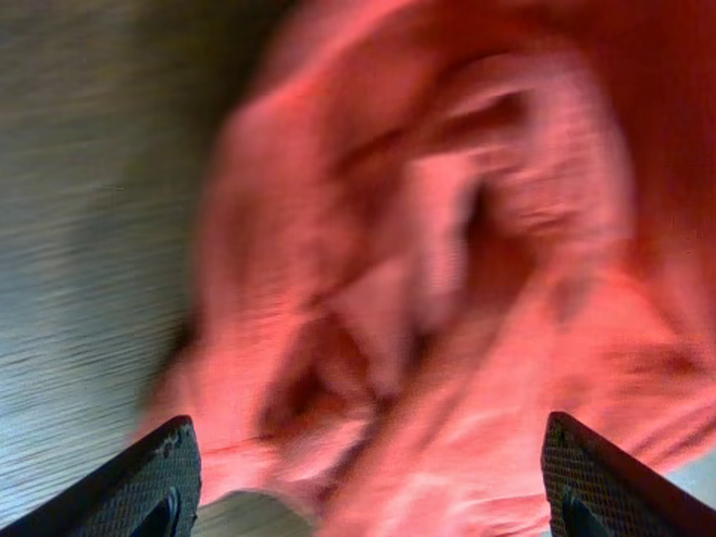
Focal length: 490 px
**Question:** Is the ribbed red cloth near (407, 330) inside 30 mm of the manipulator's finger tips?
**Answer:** No.

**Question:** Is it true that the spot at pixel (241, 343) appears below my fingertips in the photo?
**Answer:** No.

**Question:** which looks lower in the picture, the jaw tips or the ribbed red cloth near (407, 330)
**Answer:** The jaw tips.

